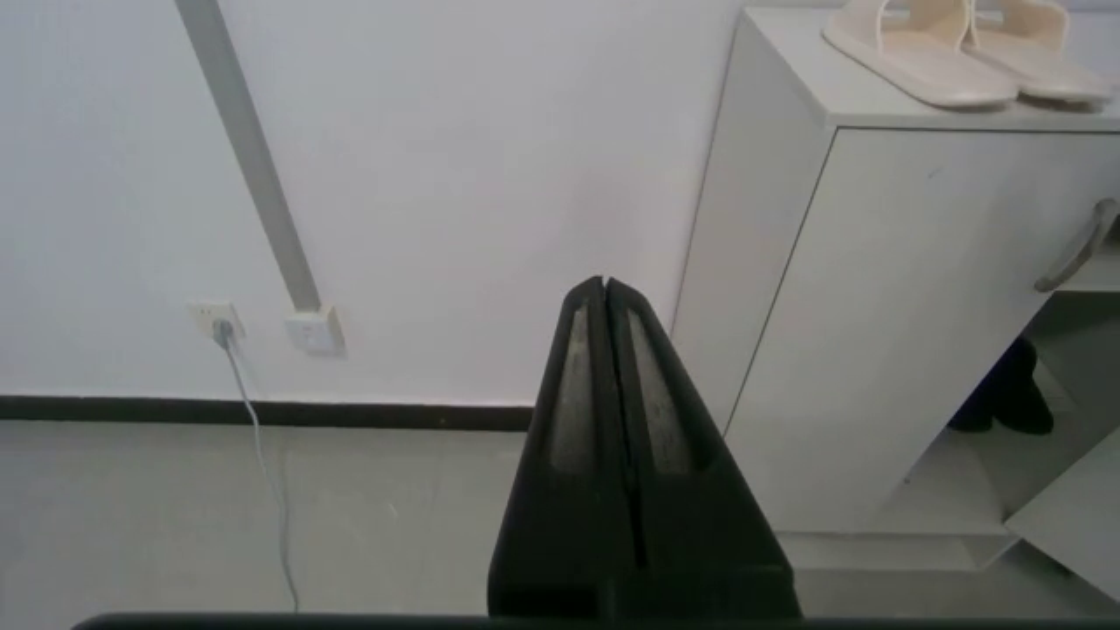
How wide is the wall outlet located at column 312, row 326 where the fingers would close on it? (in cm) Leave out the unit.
6.5

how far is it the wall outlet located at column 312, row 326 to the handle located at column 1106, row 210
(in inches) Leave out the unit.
30.5

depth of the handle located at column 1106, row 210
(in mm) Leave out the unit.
382

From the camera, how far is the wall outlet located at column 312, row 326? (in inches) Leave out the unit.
28.8

